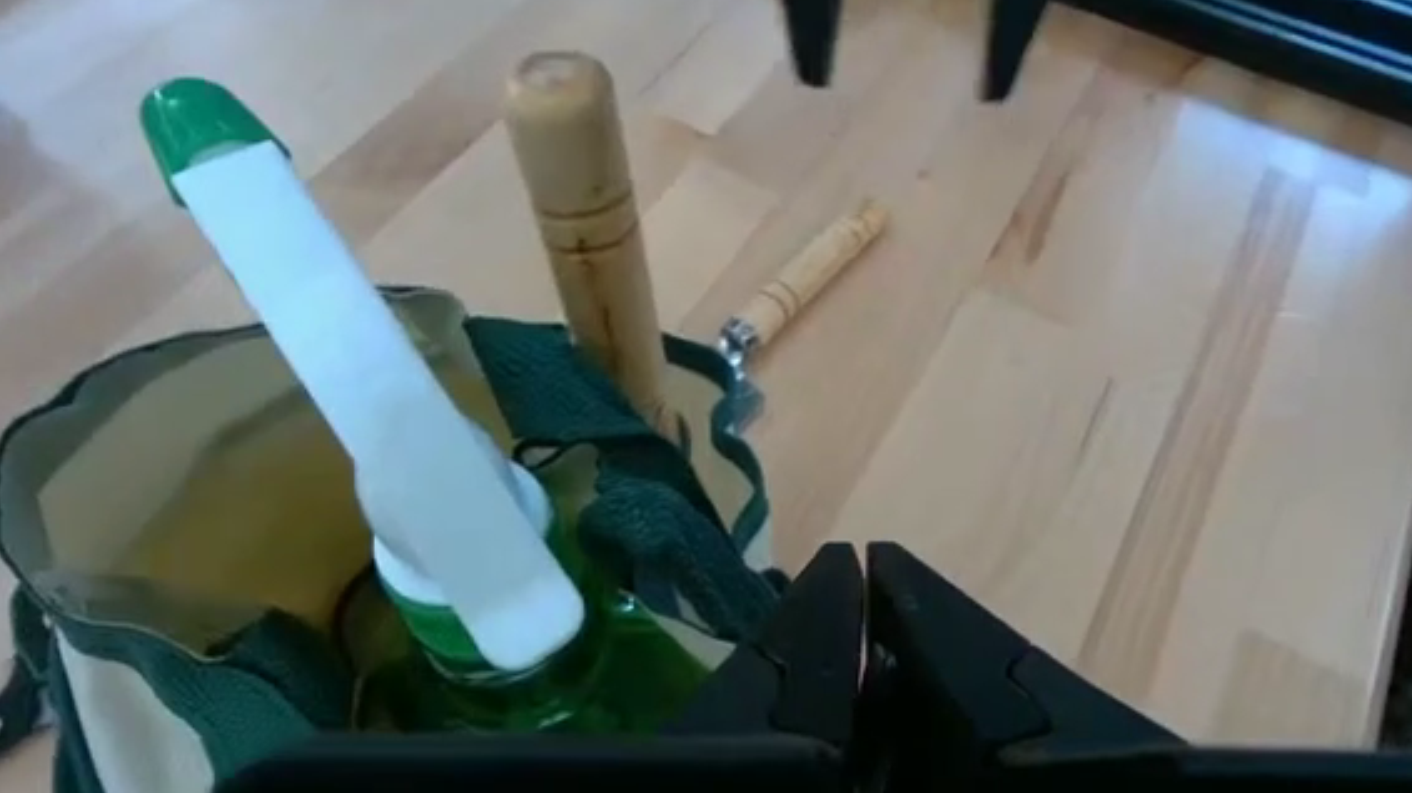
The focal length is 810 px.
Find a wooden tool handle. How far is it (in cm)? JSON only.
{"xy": [565, 130], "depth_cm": 11.4}
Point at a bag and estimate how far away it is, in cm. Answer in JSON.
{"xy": [178, 519], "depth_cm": 14.5}
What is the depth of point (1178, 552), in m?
0.29
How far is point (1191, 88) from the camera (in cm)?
41.1
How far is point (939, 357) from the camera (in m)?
0.33
